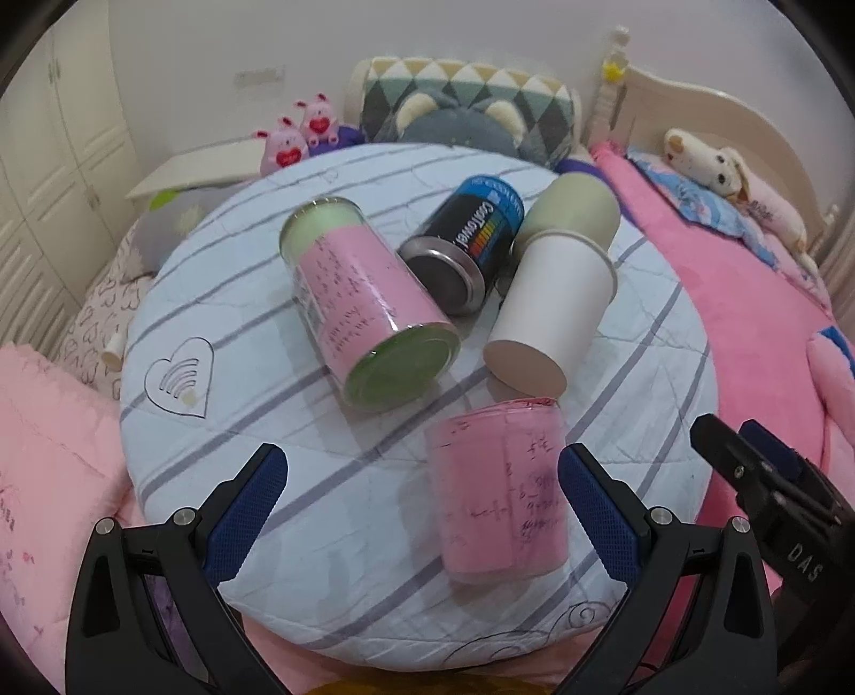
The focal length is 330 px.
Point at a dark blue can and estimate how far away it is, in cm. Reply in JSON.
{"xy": [471, 243], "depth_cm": 18.9}
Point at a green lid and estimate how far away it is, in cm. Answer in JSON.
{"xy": [403, 367], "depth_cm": 15.7}
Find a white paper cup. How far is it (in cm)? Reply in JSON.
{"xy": [551, 304], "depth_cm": 16.6}
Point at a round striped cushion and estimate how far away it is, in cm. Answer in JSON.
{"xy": [257, 428], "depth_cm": 17.1}
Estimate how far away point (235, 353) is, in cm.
19.9
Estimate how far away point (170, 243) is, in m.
0.794
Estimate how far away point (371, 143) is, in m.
0.875
